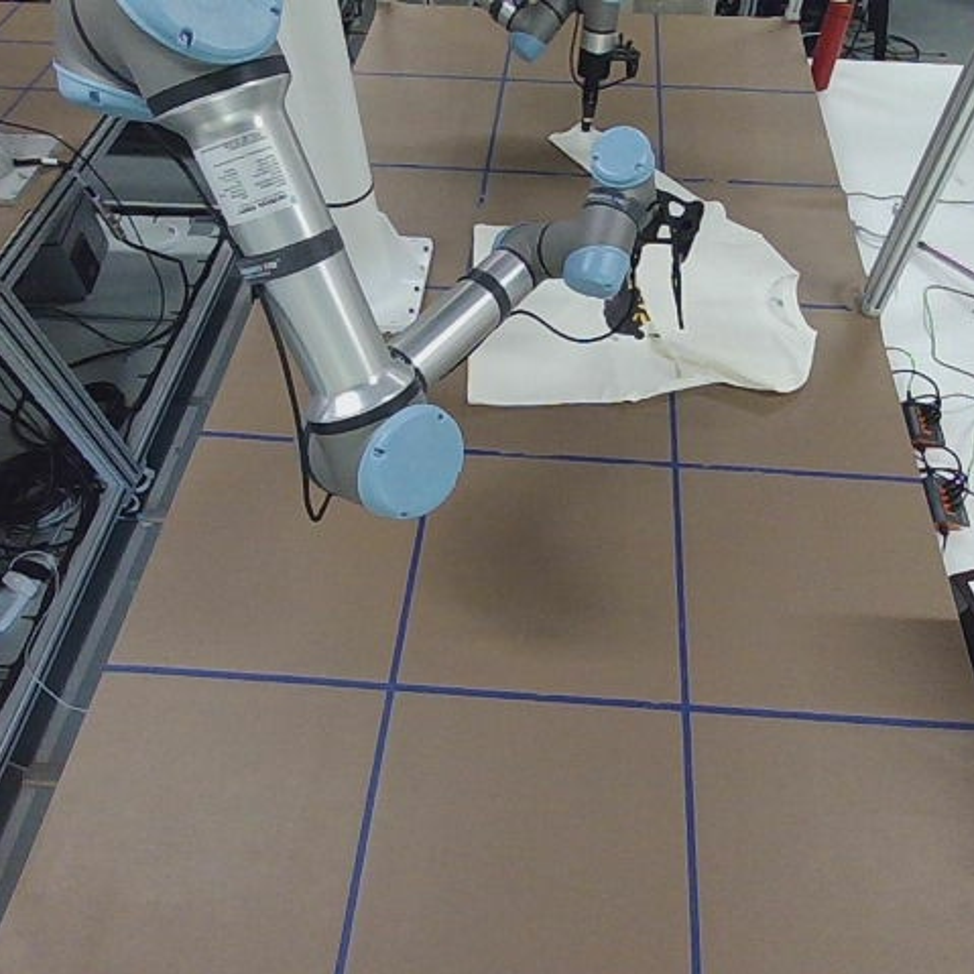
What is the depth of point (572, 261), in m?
0.924
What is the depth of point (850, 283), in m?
1.483
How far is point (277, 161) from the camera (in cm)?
61.4
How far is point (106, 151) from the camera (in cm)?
191.2
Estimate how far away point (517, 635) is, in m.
1.062
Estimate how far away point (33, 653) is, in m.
1.792
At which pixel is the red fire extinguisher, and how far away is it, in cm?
(832, 35), 200.5 cm
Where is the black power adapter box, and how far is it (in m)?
(66, 271), 2.428 m
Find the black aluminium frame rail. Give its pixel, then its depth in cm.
(177, 314), 245.4 cm
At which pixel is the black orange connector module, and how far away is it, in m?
(924, 421), 1.379 m
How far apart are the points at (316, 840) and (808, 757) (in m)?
0.627
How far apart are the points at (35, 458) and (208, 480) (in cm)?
119.6
